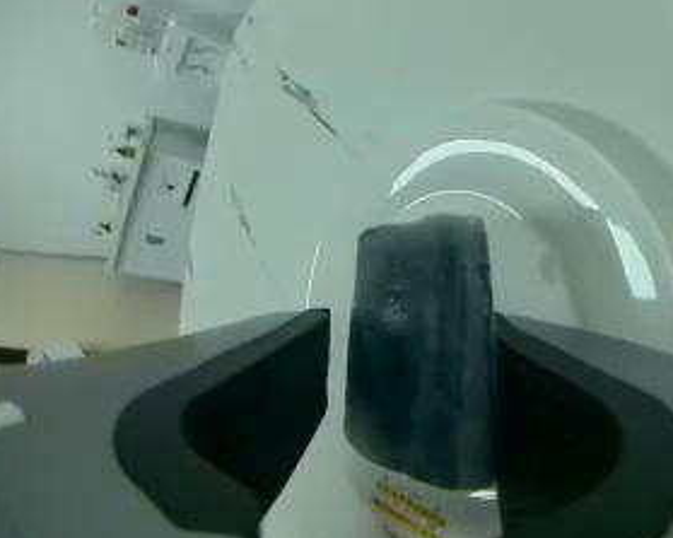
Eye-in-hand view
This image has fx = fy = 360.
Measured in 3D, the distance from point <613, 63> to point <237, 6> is 2722 mm.
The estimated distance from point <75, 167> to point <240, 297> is 2942 mm.
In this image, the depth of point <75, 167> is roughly 2486 mm.
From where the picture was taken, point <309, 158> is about 254 mm away.
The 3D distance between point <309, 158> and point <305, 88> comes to 69 mm.
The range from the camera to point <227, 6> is 2039 mm.
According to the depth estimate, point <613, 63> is 85 mm from the camera.
